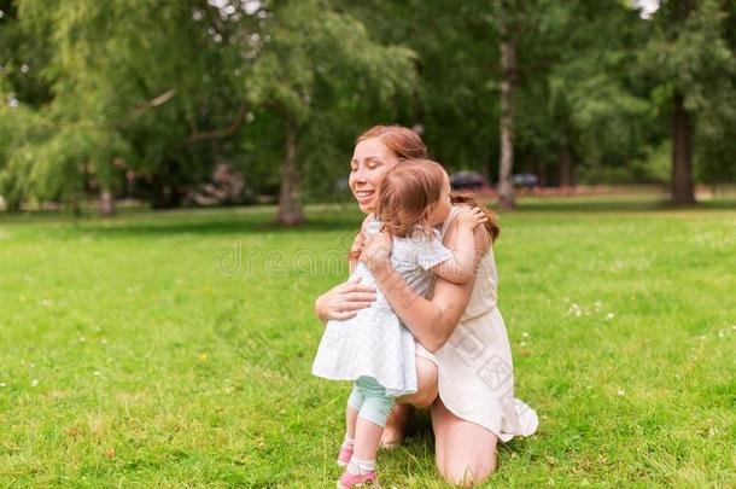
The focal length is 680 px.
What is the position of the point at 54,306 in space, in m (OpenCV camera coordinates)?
(-3.46, 0.68, 7.51)

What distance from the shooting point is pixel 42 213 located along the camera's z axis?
32094 mm

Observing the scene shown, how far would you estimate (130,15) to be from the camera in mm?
14789

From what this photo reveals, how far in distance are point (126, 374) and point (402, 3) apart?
21.3 m

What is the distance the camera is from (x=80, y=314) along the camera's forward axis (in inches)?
276

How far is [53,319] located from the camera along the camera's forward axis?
266 inches

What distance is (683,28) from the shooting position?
20.2 m

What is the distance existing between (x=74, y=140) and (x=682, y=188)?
20.0m

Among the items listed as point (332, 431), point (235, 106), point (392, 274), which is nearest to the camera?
point (392, 274)

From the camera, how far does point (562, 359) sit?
4.84 metres

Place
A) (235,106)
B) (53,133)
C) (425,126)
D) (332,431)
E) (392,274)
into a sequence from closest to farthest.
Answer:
(392,274) → (332,431) → (53,133) → (235,106) → (425,126)

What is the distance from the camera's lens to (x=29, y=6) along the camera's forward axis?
15.9 metres

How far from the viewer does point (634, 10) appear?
72.3 feet

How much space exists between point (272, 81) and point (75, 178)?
18.0 ft

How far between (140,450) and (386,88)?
1374cm

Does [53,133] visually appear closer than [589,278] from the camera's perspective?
No

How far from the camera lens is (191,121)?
64.0 feet

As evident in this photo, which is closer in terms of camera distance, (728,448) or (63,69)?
(728,448)

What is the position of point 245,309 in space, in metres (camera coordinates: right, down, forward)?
(-1.27, 0.68, 7.08)

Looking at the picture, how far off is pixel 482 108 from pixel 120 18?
15797 millimetres

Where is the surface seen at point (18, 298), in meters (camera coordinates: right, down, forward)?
(-4.10, 0.64, 7.99)

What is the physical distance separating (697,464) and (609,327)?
2595 mm

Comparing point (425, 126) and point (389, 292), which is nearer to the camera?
point (389, 292)
